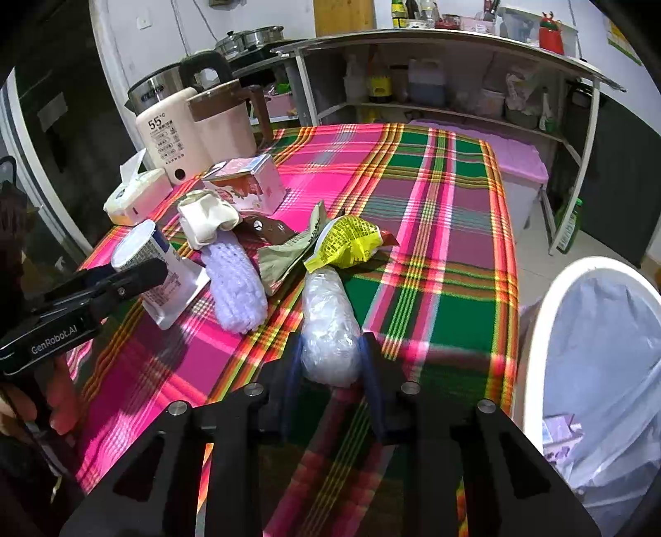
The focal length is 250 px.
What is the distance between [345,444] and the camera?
10.2 centimetres

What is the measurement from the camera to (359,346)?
0.361ft

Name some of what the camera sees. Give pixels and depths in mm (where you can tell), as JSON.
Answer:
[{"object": "purple foam net", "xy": [235, 285]}, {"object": "yellow wrapper", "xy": [347, 243], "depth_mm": 144}, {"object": "green-beige wrapper", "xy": [285, 256], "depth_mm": 164}, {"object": "white bin", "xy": [599, 351]}]

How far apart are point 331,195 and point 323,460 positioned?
215 millimetres

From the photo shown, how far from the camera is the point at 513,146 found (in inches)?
25.16

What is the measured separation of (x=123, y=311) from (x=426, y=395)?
26.4 centimetres

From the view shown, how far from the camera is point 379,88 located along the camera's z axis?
854 mm

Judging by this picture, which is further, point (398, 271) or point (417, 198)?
point (417, 198)

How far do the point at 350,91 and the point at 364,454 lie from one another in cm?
121.8

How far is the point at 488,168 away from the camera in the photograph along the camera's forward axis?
22.7cm

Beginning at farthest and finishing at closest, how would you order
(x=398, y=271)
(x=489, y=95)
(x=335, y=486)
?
(x=489, y=95)
(x=398, y=271)
(x=335, y=486)

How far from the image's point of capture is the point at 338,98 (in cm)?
93.9

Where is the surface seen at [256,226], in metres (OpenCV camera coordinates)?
(-0.059, -0.042, 0.201)

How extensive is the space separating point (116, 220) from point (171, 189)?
0.119 meters

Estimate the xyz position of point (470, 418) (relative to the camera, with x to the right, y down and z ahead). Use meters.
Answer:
(0.044, 0.043, 0.061)

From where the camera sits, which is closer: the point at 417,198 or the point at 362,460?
the point at 362,460

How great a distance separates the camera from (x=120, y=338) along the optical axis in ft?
0.556

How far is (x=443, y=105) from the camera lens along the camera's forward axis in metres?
0.784
